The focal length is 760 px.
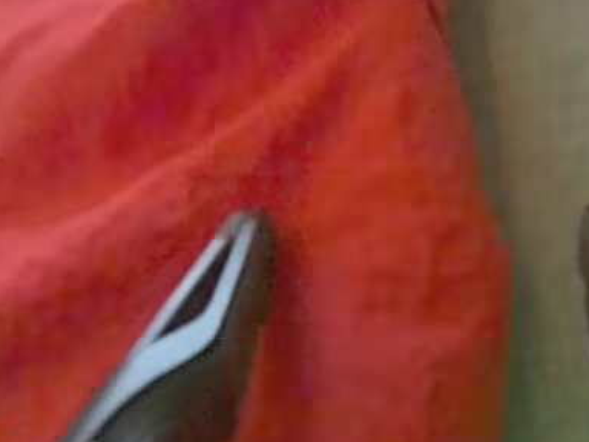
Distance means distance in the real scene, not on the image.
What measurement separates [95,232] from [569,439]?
0.07 meters

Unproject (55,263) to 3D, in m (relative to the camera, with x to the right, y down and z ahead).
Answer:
(-0.033, 0.006, 0.117)

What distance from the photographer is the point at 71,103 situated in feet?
0.41

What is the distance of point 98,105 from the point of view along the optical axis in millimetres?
125

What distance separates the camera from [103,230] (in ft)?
0.38

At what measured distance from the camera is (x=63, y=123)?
12.7 cm

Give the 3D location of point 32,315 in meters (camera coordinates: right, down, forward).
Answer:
(-0.036, 0.013, 0.116)

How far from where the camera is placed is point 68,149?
0.13m

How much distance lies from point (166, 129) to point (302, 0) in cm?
2.9

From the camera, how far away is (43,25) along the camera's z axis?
0.457 feet

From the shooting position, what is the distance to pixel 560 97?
12.5cm

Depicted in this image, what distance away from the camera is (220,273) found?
0.10 m

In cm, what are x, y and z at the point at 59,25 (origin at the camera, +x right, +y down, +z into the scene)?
(-4.0, -3.4, 13.5)

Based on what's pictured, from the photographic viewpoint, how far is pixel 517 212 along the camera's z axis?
124mm
